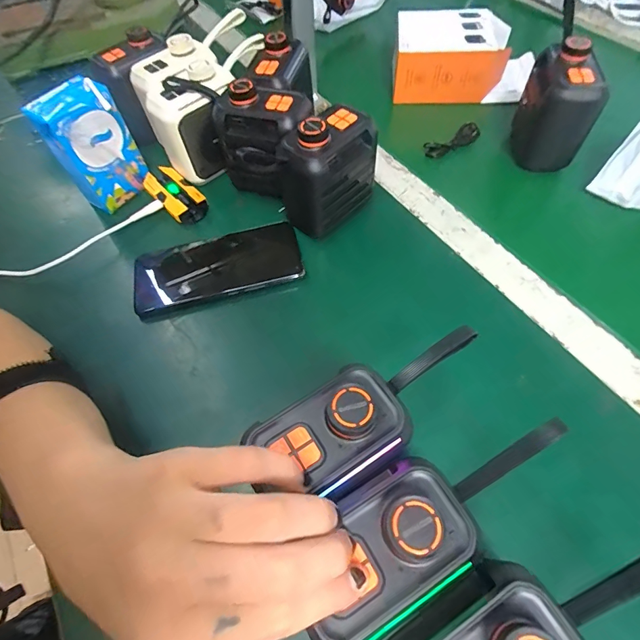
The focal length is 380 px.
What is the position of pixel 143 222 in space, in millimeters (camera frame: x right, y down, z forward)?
(-182, -101, 395)

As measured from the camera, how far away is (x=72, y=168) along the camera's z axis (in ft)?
1.222

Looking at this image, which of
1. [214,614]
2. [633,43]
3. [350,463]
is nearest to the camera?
[214,614]

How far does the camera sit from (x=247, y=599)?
129 millimetres

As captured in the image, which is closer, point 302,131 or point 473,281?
point 302,131

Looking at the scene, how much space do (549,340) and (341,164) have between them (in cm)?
22.5

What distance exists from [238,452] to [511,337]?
25.2 centimetres

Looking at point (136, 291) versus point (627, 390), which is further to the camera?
point (136, 291)

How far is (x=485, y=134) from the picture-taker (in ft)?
1.548

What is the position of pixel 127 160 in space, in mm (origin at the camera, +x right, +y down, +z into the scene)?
(-204, -170, 407)

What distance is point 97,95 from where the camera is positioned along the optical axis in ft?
1.155

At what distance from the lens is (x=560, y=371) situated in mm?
299

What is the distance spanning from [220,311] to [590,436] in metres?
0.306

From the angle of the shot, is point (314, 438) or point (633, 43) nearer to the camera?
point (314, 438)

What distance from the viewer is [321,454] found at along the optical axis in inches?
7.50

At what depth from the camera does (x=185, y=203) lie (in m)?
0.398

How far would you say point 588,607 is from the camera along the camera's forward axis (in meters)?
0.152

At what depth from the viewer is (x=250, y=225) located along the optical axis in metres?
0.390

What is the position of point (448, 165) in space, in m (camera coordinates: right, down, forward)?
(0.169, -0.203, 0.503)

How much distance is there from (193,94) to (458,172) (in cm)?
33.4

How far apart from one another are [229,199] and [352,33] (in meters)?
0.459

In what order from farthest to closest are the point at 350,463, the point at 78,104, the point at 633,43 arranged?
the point at 633,43 → the point at 78,104 → the point at 350,463

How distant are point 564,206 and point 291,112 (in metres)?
0.347
